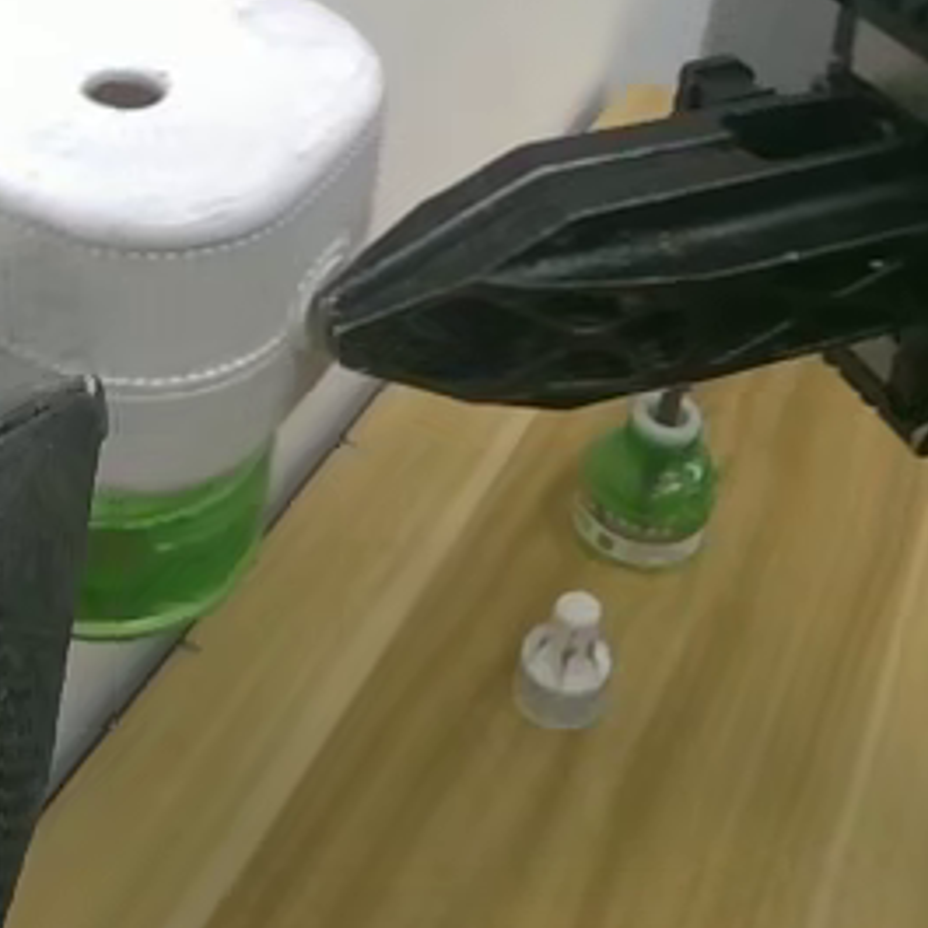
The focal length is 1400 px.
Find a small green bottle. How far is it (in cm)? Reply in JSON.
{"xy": [649, 485], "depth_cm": 42.1}
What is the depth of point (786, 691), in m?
0.400
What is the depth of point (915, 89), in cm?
16.2
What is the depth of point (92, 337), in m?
0.136
